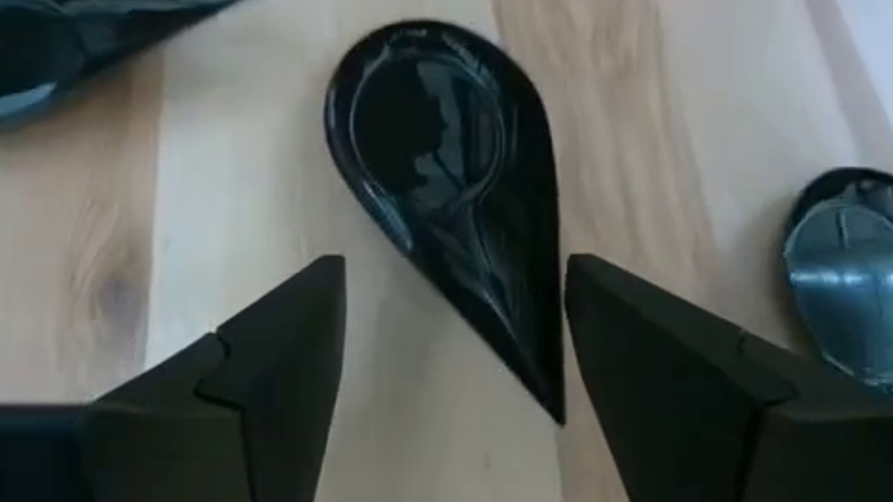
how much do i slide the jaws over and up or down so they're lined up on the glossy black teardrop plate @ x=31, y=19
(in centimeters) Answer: left: 10.1cm / up: 4.2cm
